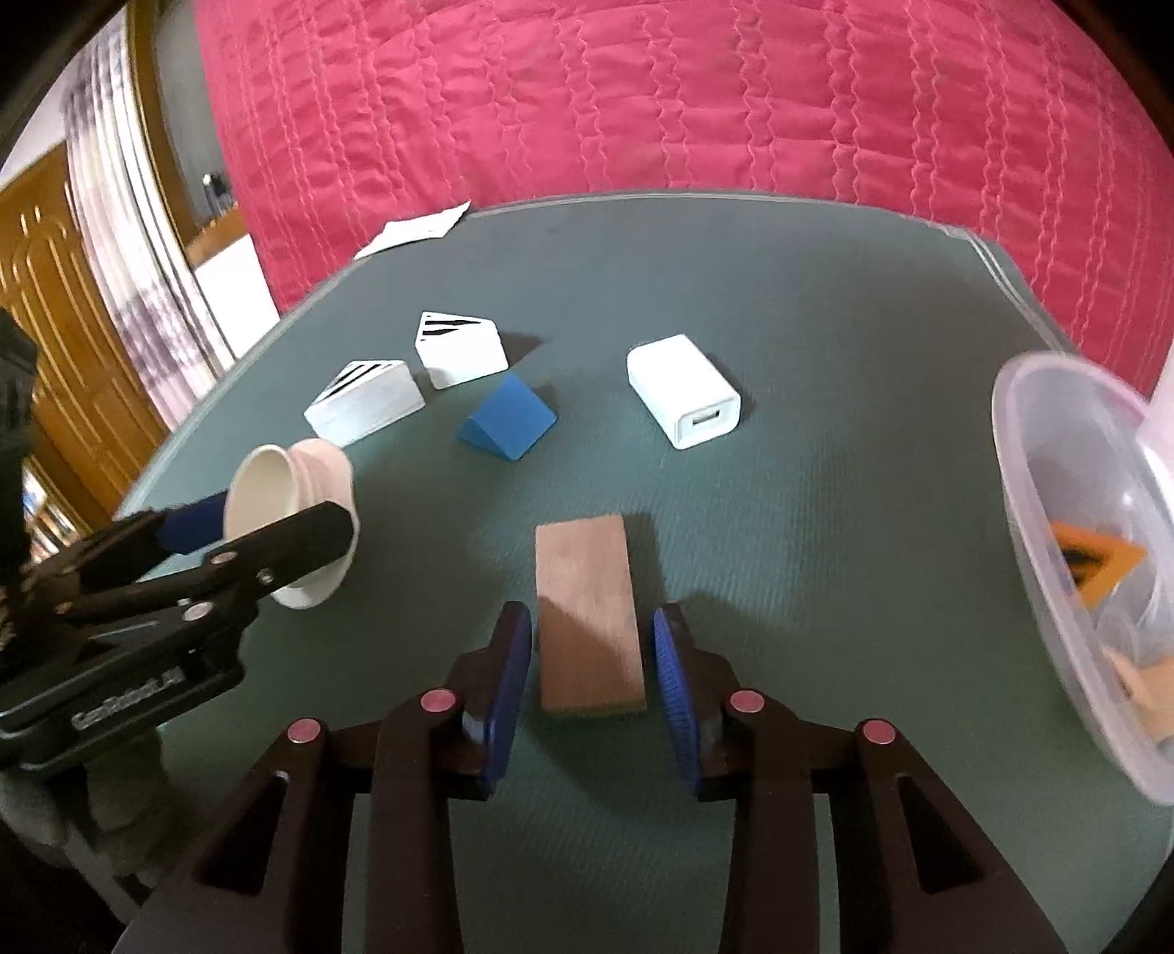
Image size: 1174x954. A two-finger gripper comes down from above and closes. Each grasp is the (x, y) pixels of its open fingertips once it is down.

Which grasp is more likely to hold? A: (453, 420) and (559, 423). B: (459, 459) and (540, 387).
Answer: B

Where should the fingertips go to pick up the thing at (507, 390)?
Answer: [[470, 472], [542, 383]]

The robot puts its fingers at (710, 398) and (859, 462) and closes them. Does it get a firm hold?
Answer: No

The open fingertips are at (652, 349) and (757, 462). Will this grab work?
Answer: Yes

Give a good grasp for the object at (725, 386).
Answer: [[597, 430], [750, 375]]

